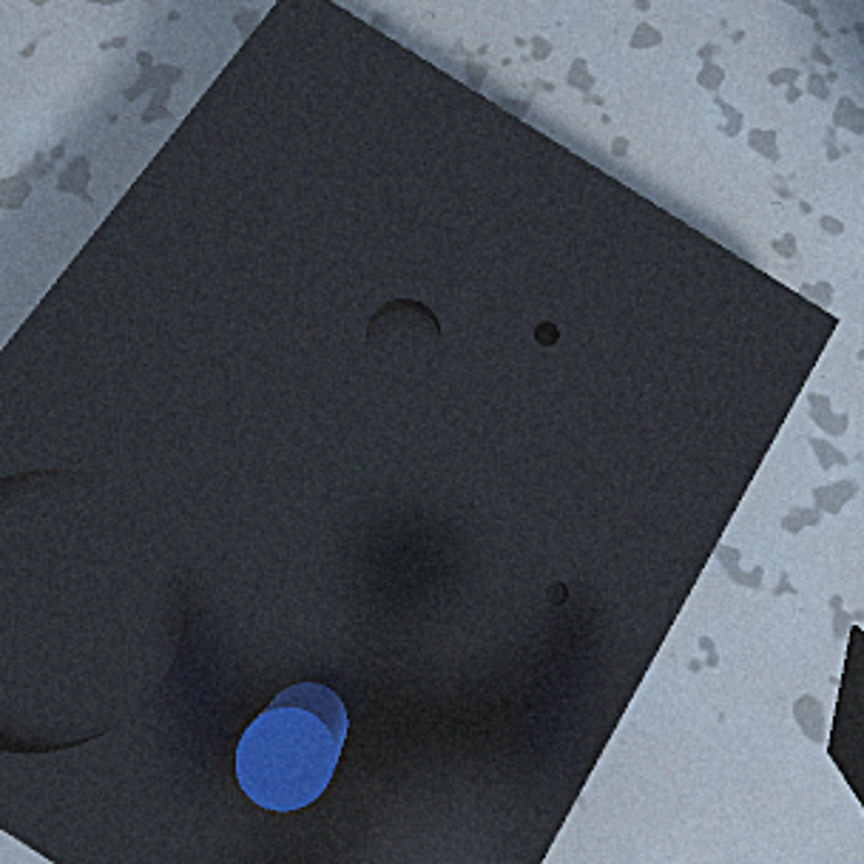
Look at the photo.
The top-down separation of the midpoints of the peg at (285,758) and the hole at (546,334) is 3.3 inches.
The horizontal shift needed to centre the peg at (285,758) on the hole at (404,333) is 2.9 inches.
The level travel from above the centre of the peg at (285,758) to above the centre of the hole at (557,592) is 2.0 inches.
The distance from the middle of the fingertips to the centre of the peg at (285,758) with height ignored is 0.8 inches.
